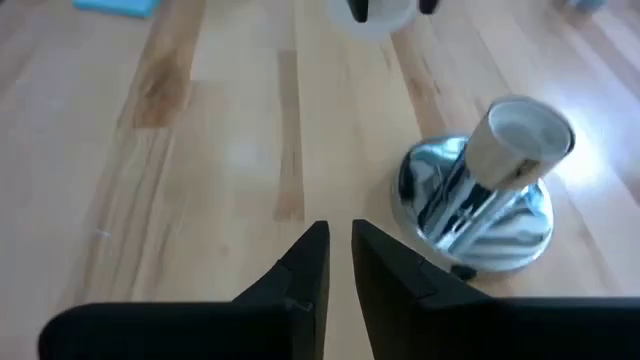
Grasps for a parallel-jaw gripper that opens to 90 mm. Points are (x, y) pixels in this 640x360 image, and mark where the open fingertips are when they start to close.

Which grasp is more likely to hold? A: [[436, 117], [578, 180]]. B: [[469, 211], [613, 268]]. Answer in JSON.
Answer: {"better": "A", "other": "finger_hits_object"}

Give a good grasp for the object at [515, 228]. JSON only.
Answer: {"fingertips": [[450, 128], [552, 199]]}

